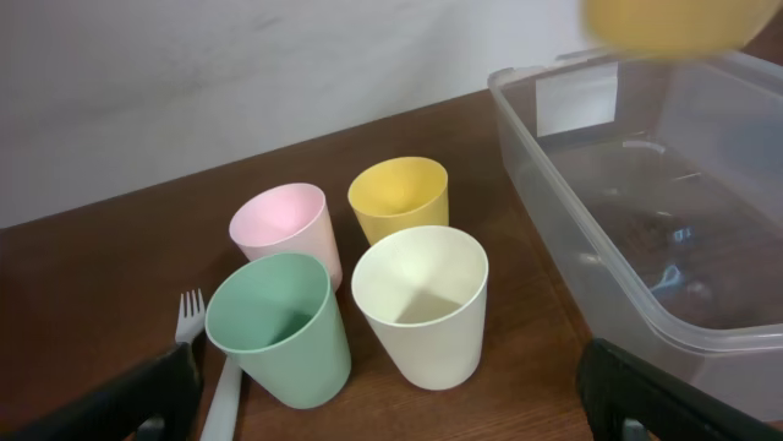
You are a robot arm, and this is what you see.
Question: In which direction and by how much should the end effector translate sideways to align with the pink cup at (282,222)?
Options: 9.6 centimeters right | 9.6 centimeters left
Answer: 9.6 centimeters left

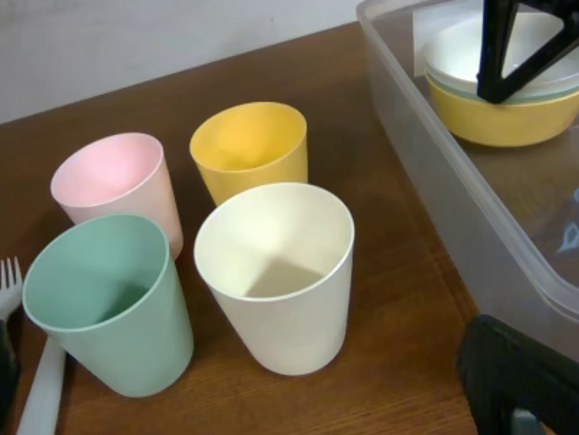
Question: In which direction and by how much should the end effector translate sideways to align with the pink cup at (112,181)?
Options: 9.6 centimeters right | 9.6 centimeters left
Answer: 9.6 centimeters left

